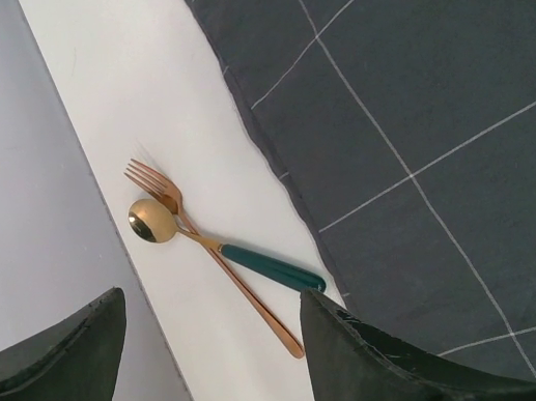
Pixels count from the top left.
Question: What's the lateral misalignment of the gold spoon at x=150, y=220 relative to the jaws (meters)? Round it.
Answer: 0.05 m to the left, approximately.

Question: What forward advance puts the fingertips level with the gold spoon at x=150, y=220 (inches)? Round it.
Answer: Roughly 6 in ahead of the tips.

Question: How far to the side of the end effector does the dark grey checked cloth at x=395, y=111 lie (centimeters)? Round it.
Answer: 10 cm to the right to line up with the dark grey checked cloth at x=395, y=111.

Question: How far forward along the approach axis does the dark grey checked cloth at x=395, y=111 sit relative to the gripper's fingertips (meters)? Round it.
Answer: I'd say 0.12 m.

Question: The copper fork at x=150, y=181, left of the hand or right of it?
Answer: Easy: left.

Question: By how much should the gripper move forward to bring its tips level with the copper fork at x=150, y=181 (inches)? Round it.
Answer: Approximately 8 in.

